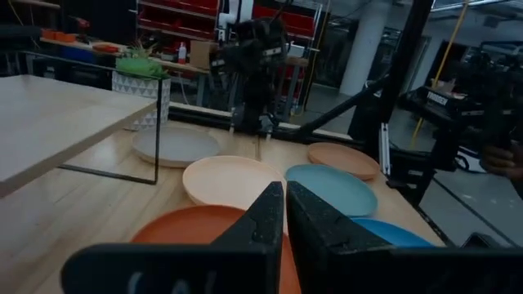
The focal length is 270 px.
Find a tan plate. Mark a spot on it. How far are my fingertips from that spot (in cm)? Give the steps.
Where the fingertips would meet: pixel (287, 195), depth ≈ 11.0 cm
Tan plate: pixel (335, 155), depth ≈ 73.8 cm
Forward = object depth - fingertip depth = 73.8 - 11.0 = 62.8 cm
Right of the fingertips ≈ 19.1 cm
Down from the fingertips ≈ -0.2 cm
Straight-line distance = sqrt(forward^2 + right^2 + down^2) = sqrt(62.8^2 + 19.1^2 + (-0.2)^2) = 65.6 cm
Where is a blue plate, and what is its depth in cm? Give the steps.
Location: (337, 186)
Opposite edges: (299, 165), (374, 211)
Size in the image = sqrt((374 - 299)^2 + (211 - 165)^2) = 88 px
Real size ≈ 18.0 cm
Depth = focal length * real size / size in the image = 270 * 18.0 / 88 = 55.2 cm
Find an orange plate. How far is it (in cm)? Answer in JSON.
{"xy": [193, 224], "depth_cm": 35.2}
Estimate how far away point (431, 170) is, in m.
0.807
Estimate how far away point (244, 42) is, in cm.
54.3
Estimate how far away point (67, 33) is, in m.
2.497
